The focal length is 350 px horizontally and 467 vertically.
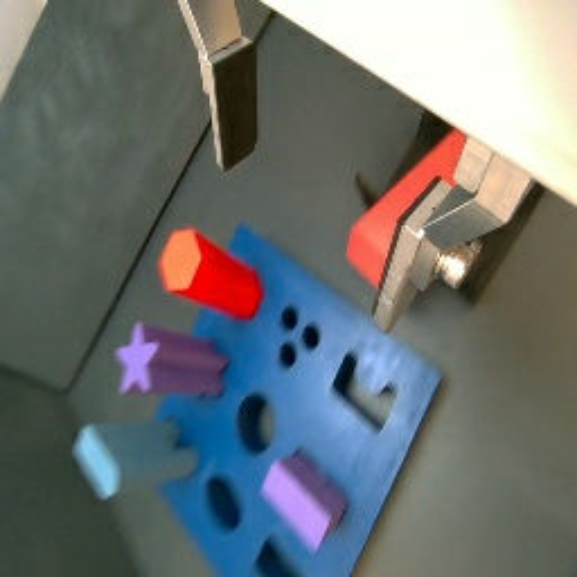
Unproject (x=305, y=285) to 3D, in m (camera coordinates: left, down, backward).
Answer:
(-0.023, -0.004, -0.341)

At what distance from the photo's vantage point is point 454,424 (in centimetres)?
31.4

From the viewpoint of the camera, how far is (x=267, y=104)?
1.503 ft

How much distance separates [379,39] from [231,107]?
77mm

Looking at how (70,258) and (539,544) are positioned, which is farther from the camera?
(70,258)

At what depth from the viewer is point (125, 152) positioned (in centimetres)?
46.9

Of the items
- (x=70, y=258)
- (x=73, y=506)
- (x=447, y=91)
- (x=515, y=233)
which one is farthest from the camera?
(x=70, y=258)

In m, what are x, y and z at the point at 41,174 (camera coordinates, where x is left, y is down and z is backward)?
(0.309, -0.113, -0.450)

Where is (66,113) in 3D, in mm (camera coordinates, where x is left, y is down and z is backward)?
(272, -168, -442)

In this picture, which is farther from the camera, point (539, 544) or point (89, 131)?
point (89, 131)

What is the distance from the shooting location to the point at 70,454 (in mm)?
471

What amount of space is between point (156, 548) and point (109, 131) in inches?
15.69

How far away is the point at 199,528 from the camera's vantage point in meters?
0.347

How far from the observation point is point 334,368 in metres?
0.317

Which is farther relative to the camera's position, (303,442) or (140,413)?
(140,413)

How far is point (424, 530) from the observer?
31.0 cm

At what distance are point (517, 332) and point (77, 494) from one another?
0.511 m

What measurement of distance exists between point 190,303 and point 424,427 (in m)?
0.297

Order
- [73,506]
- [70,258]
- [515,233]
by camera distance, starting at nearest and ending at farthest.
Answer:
[515,233]
[73,506]
[70,258]

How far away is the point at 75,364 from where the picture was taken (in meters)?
0.519

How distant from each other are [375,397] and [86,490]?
0.377 metres

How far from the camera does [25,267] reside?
1.544 feet

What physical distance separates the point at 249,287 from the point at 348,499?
0.165 metres
